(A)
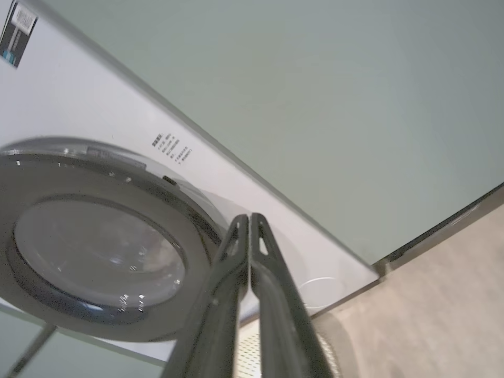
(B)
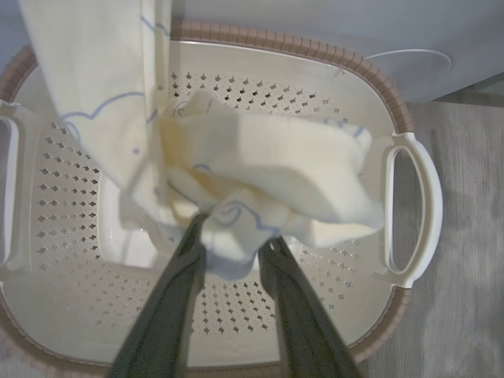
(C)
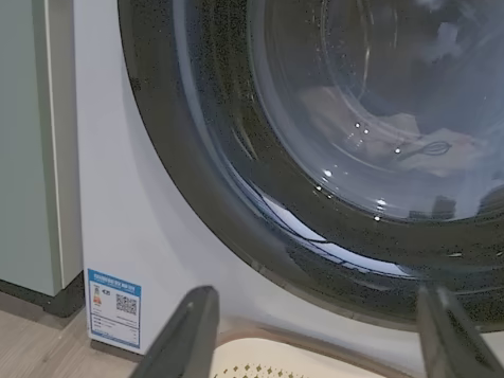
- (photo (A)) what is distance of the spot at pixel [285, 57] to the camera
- roughly 28.6 centimetres
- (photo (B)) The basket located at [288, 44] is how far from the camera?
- roughly 17.5 centimetres
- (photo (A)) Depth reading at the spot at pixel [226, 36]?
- roughly 27.1 centimetres
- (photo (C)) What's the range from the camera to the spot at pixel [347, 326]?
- roughly 53.6 centimetres
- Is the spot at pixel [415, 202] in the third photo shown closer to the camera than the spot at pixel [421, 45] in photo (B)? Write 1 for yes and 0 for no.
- 0
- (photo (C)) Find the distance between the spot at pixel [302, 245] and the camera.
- roughly 46.7 centimetres
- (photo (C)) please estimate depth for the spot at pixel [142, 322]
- roughly 63.5 centimetres
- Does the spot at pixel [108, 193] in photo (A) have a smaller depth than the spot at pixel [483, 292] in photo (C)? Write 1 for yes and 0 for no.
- 1
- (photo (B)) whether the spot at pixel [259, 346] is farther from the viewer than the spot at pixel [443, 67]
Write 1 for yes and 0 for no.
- 0
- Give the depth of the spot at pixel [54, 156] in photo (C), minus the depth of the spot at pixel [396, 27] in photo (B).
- 38.5 centimetres
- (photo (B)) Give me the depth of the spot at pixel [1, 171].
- roughly 27.5 centimetres
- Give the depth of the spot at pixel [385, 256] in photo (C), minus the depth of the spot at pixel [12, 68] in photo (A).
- 17.3 centimetres
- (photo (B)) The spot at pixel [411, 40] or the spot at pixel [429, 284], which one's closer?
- the spot at pixel [411, 40]
